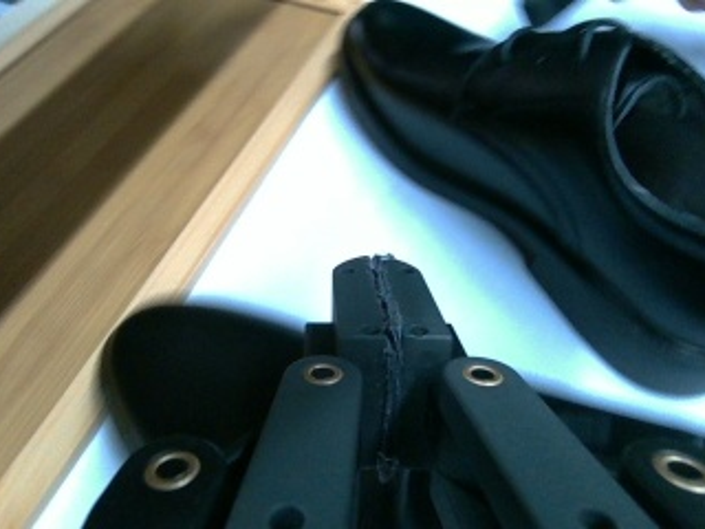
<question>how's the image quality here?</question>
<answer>Soft and a bit blurry, with bright white areas</answer>
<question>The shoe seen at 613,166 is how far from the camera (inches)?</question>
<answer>7.3</answer>
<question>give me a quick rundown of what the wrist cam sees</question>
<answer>A dark gripper with brass-coloured rivets or eyelets fills the bottom of the frame, over a white surface. A black shoe sits at the upper right, and a dark rounded shape that looks like another shoe's toe is behind the gripper on the left. A light wooden tray or frame runs along the left side.</answer>
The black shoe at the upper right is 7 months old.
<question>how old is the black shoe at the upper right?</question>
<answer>7 months</answer>
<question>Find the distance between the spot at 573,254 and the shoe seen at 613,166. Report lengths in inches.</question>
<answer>1.6</answer>
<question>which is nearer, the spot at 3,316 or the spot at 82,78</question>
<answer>spot at 3,316</answer>
